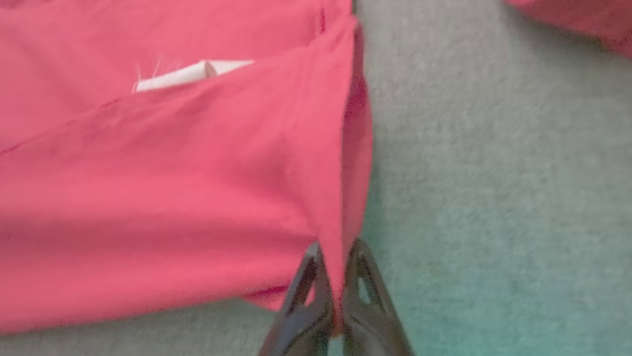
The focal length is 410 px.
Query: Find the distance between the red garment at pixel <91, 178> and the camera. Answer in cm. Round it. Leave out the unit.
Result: 15
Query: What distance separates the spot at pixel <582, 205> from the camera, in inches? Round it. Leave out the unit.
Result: 5
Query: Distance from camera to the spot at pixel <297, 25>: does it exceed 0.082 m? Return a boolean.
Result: true
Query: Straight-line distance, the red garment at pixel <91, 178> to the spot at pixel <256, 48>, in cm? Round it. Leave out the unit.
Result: 8
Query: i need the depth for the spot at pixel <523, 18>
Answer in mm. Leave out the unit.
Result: 161
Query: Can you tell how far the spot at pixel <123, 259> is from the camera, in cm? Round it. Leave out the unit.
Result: 13
